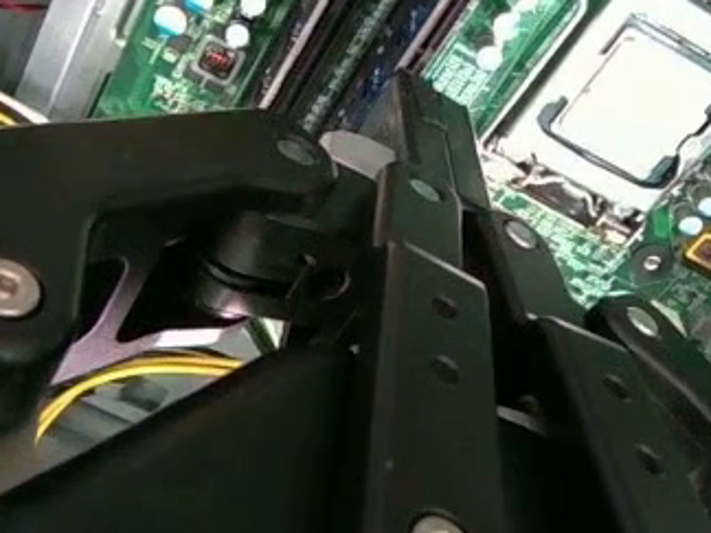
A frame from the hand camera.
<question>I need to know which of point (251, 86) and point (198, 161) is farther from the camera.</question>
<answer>point (251, 86)</answer>
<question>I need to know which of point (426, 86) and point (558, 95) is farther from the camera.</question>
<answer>point (558, 95)</answer>
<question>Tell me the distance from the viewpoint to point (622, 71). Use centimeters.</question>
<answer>20.7</answer>
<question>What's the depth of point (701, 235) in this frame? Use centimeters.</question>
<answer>23.4</answer>
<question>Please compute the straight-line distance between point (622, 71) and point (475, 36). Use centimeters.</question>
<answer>3.7</answer>
